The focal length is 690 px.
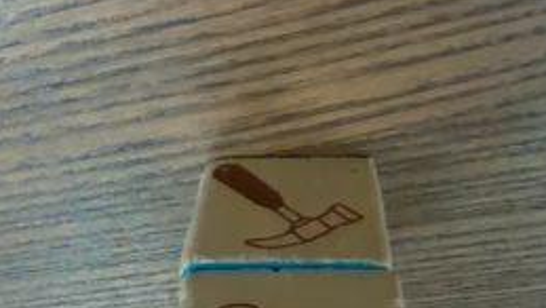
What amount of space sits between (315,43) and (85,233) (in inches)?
2.25

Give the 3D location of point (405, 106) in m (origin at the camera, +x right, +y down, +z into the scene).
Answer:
(0.022, -0.008, 0.114)

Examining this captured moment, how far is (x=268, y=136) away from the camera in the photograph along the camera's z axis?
0.118 meters

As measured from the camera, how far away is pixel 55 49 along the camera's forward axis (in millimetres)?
113

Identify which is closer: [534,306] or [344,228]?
[344,228]

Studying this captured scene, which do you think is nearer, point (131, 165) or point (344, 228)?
point (344, 228)

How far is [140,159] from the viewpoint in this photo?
4.78 inches

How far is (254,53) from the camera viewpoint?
0.111 metres

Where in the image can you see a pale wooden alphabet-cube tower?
(298, 209)

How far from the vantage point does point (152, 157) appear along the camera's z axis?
0.121 meters

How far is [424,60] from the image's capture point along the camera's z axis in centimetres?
11.0

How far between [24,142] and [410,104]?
0.221 ft

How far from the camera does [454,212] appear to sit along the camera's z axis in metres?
0.123

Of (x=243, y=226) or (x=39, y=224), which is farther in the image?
(x=39, y=224)

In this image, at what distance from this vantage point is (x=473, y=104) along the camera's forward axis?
113 millimetres

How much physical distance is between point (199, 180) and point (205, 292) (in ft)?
0.115

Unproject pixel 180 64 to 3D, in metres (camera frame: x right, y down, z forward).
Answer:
(-0.015, -0.015, 0.113)
